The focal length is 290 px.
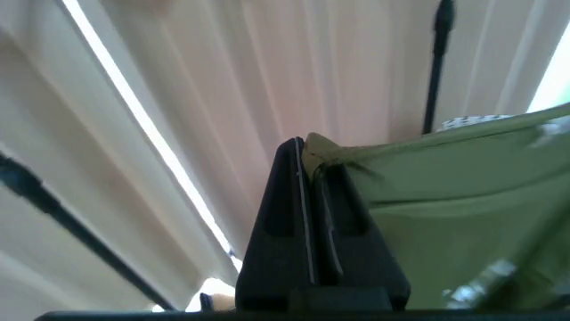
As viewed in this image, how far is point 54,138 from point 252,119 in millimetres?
394

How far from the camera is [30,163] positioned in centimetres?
53.5

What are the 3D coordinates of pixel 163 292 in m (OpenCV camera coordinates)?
(-0.372, 0.435, 0.926)

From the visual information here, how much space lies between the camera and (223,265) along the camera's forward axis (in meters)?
0.974

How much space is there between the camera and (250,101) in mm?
656

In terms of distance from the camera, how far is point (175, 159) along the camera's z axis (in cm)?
66.1

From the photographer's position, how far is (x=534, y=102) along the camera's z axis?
1198 millimetres

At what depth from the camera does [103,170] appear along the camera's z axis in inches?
26.15

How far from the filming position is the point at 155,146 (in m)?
0.625

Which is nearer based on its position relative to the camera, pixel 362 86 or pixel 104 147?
pixel 104 147

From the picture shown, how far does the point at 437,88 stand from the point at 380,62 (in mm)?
209

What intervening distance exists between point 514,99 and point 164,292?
1.475 metres

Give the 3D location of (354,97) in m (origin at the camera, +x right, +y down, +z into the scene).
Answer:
(0.208, -0.167, 0.808)

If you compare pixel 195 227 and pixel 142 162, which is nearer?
pixel 142 162

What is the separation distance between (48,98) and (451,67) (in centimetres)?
103.4

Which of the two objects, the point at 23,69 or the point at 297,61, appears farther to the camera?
the point at 297,61

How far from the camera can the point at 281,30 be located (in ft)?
1.993

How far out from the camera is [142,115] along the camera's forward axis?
1.860 feet

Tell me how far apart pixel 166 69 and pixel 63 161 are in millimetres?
282

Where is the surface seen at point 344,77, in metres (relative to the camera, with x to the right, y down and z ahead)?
(0.169, -0.210, 0.756)

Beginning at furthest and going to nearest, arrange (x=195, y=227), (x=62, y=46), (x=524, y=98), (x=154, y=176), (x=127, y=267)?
(x=524, y=98) > (x=195, y=227) > (x=154, y=176) > (x=127, y=267) > (x=62, y=46)

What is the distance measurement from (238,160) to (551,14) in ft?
3.592

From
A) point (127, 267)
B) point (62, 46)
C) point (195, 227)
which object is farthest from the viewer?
point (195, 227)
